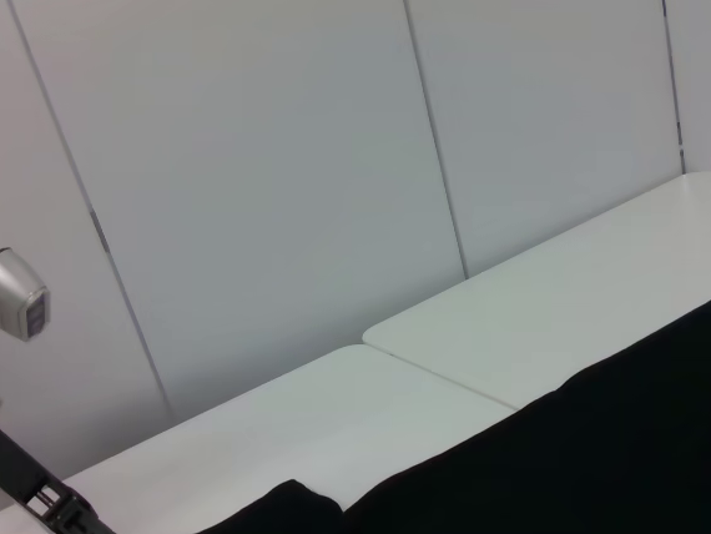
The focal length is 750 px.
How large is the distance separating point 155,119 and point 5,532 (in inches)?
16.29

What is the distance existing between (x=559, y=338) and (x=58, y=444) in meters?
0.53

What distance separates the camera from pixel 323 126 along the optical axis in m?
0.85

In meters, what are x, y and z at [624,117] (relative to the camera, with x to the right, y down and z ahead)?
(0.367, -0.204, 1.040)

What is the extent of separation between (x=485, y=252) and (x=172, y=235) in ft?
1.33

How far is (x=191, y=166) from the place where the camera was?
2.633 ft

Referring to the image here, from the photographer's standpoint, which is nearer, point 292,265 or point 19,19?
point 19,19

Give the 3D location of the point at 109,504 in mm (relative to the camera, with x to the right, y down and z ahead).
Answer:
(-218, 211, 673)

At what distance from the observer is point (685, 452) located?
51.3cm

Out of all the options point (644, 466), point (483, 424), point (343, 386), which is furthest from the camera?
point (343, 386)

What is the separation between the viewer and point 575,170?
1.02 m

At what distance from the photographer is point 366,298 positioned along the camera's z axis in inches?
36.42

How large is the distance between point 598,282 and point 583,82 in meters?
0.31

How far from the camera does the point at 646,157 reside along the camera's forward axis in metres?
1.07

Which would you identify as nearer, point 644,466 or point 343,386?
point 644,466

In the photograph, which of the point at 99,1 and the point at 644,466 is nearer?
the point at 644,466

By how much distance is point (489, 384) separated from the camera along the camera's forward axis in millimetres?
681

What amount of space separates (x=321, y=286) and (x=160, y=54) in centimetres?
31.1

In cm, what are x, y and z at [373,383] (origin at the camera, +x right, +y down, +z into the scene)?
(1.8, 11.6, 74.9)

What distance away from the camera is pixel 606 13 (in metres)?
0.99

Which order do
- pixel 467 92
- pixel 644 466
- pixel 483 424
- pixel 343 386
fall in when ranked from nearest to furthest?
pixel 644 466 < pixel 483 424 < pixel 343 386 < pixel 467 92

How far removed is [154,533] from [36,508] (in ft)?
0.42

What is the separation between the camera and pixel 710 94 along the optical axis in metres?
1.03
